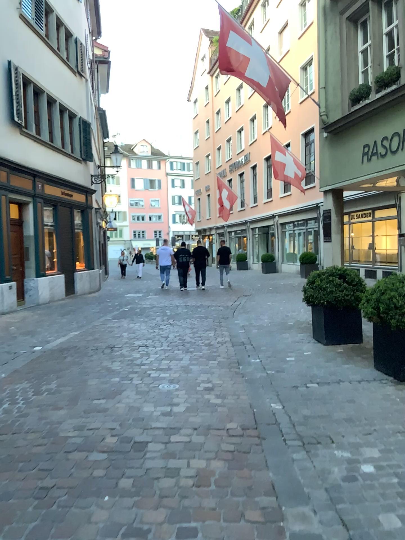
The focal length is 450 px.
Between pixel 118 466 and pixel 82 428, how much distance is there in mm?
685

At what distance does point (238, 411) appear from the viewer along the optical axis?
356cm

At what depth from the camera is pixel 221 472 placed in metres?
2.58

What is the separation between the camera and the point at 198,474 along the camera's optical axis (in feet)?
8.37

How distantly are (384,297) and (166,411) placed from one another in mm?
2208

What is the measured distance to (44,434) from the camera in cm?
313

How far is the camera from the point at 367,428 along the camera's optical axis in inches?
125

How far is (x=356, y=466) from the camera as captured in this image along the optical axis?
2.64m

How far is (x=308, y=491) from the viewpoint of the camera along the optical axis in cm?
240

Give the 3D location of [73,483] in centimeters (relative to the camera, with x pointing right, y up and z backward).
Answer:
(-69, -119, -244)

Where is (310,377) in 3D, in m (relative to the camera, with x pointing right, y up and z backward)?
(1.06, -1.11, -4.41)

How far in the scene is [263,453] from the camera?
2840 mm

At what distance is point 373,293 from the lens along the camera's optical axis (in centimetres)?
444

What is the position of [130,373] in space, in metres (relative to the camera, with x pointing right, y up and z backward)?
(-0.72, -1.11, -4.57)
